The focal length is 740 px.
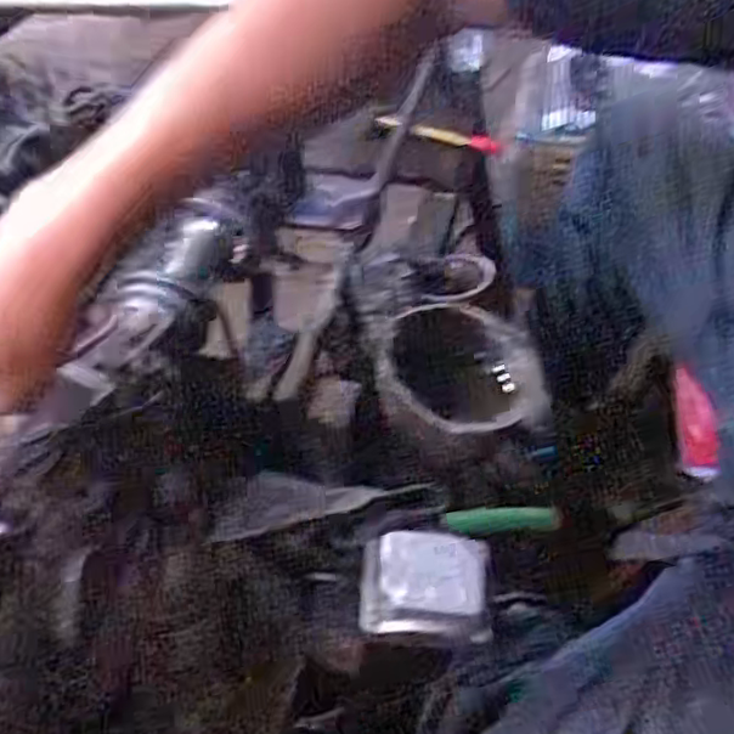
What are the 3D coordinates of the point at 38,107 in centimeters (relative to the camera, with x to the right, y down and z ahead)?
(-72.6, -57.3, 163.3)

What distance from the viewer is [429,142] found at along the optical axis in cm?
81.5

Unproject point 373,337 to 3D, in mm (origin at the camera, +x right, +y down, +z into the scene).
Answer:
(5, -24, 594)

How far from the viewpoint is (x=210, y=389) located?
53.4 cm

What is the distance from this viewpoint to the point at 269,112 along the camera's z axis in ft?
1.28

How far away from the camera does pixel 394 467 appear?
547 mm

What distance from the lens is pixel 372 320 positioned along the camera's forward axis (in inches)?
23.87

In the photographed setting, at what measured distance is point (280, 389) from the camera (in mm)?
556

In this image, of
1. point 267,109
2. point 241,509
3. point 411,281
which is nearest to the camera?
point 267,109

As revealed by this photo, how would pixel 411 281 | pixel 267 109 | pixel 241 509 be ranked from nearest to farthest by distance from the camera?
pixel 267 109 < pixel 241 509 < pixel 411 281

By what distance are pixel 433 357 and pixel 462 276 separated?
5.76 inches

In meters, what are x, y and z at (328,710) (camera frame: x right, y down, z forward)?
(-0.027, 0.238, 0.514)

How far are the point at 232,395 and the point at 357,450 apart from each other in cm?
10.0

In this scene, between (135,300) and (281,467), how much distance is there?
159mm

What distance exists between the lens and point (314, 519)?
1.696 ft

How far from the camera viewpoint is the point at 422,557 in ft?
1.67

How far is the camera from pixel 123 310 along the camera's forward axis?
52.8 centimetres

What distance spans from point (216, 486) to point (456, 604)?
182mm

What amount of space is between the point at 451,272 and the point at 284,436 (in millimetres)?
266

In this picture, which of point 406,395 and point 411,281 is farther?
point 411,281

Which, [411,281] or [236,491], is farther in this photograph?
[411,281]

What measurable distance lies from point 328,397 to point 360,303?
100 mm
